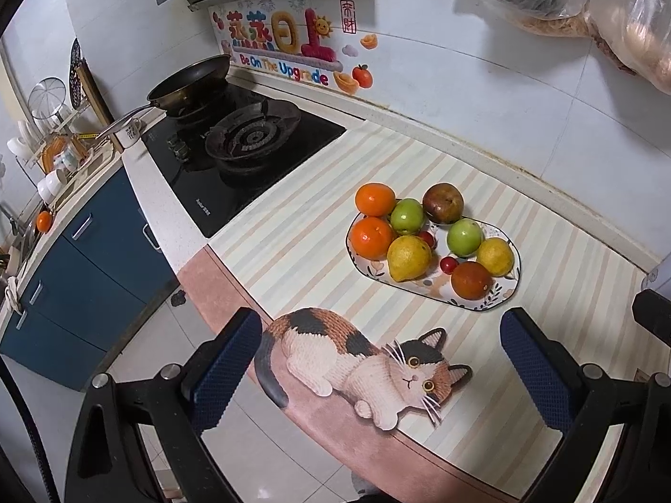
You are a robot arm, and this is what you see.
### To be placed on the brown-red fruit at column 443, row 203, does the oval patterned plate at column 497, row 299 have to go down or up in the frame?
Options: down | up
up

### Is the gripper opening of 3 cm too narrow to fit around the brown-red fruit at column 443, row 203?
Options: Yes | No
Yes

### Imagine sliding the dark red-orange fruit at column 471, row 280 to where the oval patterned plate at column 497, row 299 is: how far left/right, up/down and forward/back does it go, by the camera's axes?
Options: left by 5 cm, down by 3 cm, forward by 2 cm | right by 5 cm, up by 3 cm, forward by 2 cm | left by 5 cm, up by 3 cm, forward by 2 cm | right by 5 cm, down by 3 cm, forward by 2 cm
right by 5 cm, down by 3 cm, forward by 2 cm

